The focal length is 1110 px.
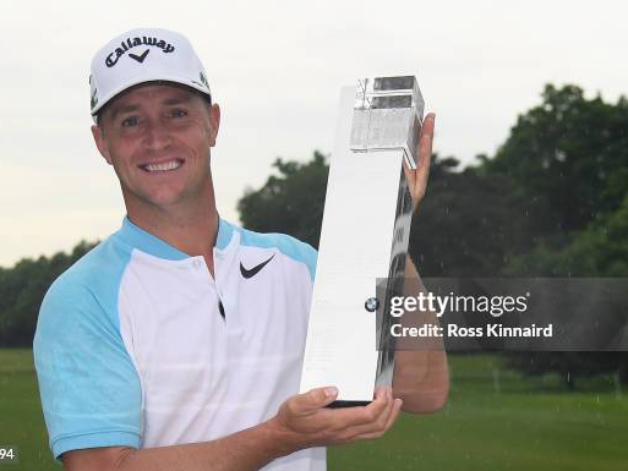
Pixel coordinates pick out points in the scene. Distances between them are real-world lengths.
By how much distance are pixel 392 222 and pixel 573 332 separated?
33217 mm

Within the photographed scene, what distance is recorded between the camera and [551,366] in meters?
46.0

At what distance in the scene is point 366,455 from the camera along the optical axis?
95.9ft

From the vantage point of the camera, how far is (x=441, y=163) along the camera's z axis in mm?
48309

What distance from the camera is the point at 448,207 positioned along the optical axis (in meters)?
47.4

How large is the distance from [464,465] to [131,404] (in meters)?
29.0

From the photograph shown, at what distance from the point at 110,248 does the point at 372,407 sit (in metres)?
1.13

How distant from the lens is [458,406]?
42.8 metres

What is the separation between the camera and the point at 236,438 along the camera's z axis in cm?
280

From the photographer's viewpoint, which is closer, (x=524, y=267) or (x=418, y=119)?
(x=418, y=119)

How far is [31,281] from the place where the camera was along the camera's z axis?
31929 millimetres

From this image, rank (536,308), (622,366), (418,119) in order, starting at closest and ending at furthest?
(418,119), (536,308), (622,366)

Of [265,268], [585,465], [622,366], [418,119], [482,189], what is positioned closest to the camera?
[418,119]

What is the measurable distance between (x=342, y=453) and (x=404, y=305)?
2633 cm

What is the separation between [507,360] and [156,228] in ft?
152

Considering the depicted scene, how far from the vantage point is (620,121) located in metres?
53.2

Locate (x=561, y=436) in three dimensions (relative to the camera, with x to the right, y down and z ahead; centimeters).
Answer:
(792, 643, 3573)

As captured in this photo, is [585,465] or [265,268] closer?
[265,268]

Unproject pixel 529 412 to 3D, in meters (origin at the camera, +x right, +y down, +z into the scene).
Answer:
(7.76, 6.39, 40.16)

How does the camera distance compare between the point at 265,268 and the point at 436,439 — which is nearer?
the point at 265,268

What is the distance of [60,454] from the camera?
306cm

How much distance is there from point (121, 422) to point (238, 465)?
374mm

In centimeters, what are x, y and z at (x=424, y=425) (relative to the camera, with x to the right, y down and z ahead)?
(368, 633, 3721)
